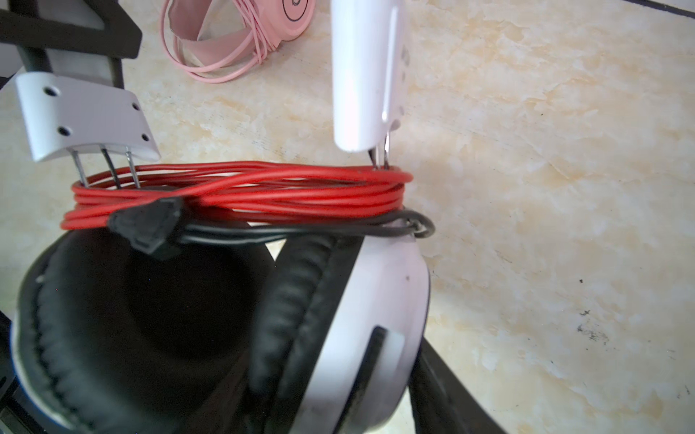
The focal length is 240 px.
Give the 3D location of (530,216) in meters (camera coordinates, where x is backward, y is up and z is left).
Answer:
(-0.264, -0.011, -0.210)

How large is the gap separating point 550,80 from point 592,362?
29.6 cm

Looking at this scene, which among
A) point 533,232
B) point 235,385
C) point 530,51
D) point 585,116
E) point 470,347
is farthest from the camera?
point 530,51

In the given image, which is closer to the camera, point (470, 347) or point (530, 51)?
point (470, 347)

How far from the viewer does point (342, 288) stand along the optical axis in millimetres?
63

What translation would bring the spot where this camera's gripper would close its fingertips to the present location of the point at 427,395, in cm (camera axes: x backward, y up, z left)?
(2.0, -0.4, -2.9)

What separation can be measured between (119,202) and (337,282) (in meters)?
0.09

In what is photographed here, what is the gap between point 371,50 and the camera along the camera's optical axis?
2.26 inches

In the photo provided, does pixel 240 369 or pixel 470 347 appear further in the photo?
pixel 470 347

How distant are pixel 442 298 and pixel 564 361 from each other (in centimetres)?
11.6

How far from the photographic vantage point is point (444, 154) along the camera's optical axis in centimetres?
29.2

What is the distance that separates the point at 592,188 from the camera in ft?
0.87

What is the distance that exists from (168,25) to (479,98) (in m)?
0.48

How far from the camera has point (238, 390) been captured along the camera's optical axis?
6.7 centimetres

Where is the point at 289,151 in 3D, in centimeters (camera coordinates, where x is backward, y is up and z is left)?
(-31.2, 6.5, 6.1)

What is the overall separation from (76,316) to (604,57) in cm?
52.4

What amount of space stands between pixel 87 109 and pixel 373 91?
0.450ft

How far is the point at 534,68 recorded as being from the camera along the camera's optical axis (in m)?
0.31

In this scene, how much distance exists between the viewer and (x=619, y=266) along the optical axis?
244 millimetres

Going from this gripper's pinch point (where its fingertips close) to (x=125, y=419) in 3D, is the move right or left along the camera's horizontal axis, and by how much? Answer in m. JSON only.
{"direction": "left", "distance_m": 0.064}

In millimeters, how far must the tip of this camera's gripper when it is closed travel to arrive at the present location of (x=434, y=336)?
191

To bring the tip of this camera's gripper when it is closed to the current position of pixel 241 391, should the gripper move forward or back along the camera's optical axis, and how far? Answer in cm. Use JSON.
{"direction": "back", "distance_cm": 2.7}

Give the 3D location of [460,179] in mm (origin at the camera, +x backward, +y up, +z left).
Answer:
(-282, 28, -142)

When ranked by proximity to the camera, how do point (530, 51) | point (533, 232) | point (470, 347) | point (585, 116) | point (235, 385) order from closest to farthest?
point (235, 385), point (470, 347), point (533, 232), point (585, 116), point (530, 51)

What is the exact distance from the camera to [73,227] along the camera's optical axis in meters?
0.09

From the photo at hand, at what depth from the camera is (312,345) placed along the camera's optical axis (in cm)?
6.0
